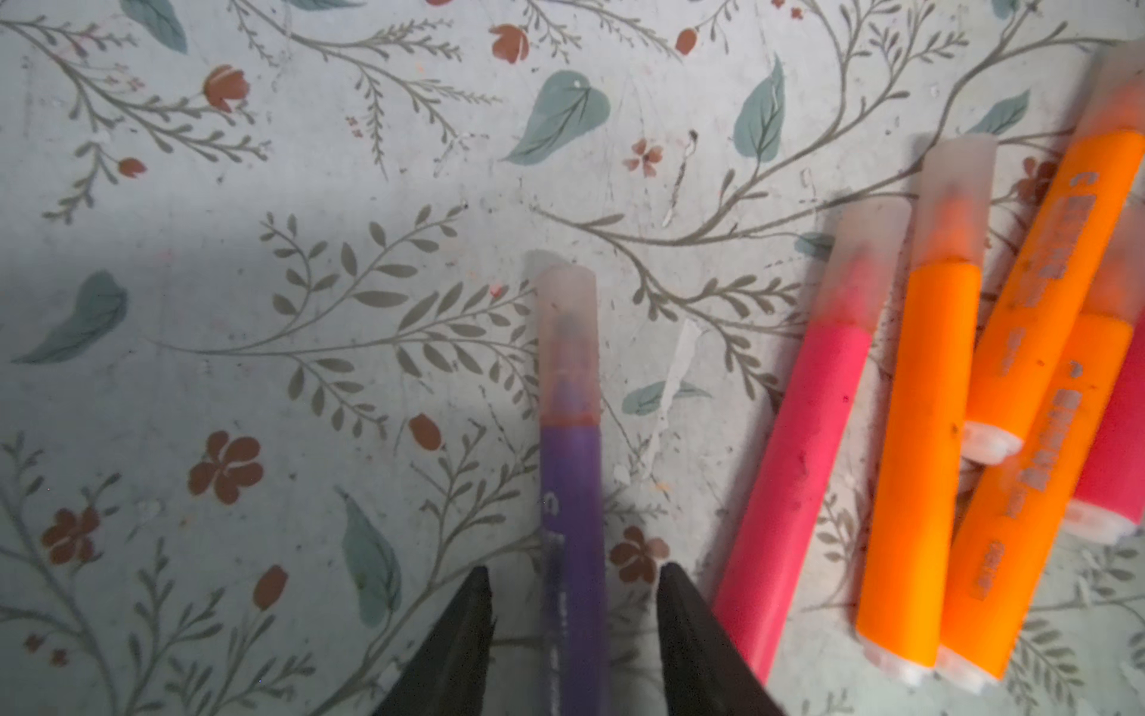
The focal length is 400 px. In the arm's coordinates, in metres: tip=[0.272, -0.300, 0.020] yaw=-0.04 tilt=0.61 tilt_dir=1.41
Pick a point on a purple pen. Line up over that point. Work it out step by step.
Purple pen: at (570, 496)
Spot straight below the gripper: (570, 590)
Error right in the image ≈ 0.000 m
Error up in the image ≈ 0.020 m
Image right, in the arm's axes = (cos(yaw), sin(yaw)) = (cos(-0.04), sin(-0.04)) = (0.999, -0.040)
Image up, in the arm's axes = (-sin(yaw), cos(yaw)) = (0.040, 0.999)
Move = error right × image right + error up × image up = 0.000 × (0.999, -0.040) + 0.020 × (0.040, 0.999) = (0.001, 0.020) m
New position = tip + move = (0.272, -0.300) + (0.001, 0.020) = (0.273, -0.280) m
Length of the move = √(0.001² + 0.020²) = 0.02002 m
Lined up before moving (within 0.02 m)? 0.02002 ≥ 0.02, so no
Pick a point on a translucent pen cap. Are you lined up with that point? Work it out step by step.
Translucent pen cap: at (567, 340)
Spot straight below the gripper: (570, 590)
Error right in the image ≈ 0.000 m
Error up in the image ≈ 0.056 m
Image right, in the arm's axes = (cos(yaw), sin(yaw)) = (cos(-0.04), sin(-0.04)) = (0.999, -0.040)
Image up, in the arm's axes = (-sin(yaw), cos(yaw)) = (0.040, 0.999)
Move = error right × image right + error up × image up = 0.000 × (0.999, -0.040) + 0.056 × (0.040, 0.999) = (0.002, 0.056) m
New position = tip + move = (0.272, -0.300) + (0.002, 0.056) = (0.274, -0.244) m
Length of the move = √(0.002² + 0.056²) = 0.056 m
Lined up (within 0.02 m)? 0.056 ≥ 0.02, so no
